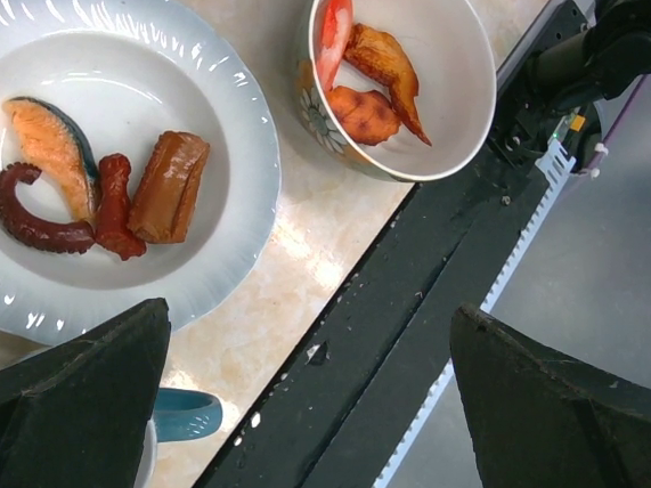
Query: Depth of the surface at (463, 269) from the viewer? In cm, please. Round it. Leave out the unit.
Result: 43
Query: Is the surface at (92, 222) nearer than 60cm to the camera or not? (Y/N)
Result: Y.
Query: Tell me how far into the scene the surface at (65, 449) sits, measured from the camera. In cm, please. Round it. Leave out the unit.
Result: 8
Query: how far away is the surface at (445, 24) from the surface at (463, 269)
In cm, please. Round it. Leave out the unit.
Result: 20
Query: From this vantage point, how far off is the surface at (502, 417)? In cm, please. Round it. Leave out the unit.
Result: 11
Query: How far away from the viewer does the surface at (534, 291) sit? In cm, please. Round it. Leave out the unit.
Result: 48
